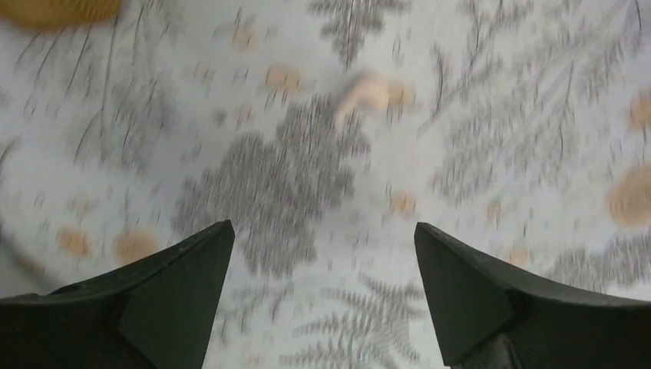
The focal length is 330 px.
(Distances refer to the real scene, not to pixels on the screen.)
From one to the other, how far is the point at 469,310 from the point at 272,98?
0.130 m

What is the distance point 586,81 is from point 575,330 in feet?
0.541

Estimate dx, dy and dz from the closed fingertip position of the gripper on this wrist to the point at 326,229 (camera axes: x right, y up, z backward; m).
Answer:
(0.002, -0.006, -0.052)

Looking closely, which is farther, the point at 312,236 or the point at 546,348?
the point at 312,236

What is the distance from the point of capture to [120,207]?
0.194 meters

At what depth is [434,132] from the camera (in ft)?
0.581

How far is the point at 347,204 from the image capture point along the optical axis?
194 mm

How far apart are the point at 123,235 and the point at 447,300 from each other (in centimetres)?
19.0

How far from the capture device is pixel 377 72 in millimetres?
164

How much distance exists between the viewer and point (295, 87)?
167 mm

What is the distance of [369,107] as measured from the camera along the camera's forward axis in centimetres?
17.1

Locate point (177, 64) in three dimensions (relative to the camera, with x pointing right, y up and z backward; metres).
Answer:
(-0.074, 0.061, -0.162)

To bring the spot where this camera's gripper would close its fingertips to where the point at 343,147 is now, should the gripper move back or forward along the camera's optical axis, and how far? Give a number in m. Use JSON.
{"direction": "forward", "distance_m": 0.031}

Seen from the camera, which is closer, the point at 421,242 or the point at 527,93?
the point at 421,242

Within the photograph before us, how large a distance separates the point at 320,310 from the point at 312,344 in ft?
0.112

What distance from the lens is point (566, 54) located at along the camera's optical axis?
16.1cm

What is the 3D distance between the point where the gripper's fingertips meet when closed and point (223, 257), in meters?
0.044

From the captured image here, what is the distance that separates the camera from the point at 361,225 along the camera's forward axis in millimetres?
200

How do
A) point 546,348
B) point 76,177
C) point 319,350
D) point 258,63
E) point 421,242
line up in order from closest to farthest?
point 546,348 < point 421,242 < point 258,63 < point 76,177 < point 319,350

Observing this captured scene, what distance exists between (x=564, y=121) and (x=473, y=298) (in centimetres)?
13.8

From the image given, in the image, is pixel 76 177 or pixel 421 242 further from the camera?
pixel 76 177

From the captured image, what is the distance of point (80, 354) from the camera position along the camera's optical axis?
0.198 ft

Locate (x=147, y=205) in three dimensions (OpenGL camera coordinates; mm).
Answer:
(-106, -10, -194)

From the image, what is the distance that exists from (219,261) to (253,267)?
83 millimetres

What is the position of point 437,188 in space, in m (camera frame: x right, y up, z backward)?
(0.064, 0.000, -0.190)

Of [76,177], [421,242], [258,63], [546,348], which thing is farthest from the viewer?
[76,177]

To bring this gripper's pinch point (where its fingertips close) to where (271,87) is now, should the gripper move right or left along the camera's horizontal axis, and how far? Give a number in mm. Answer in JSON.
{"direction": "left", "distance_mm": 26}
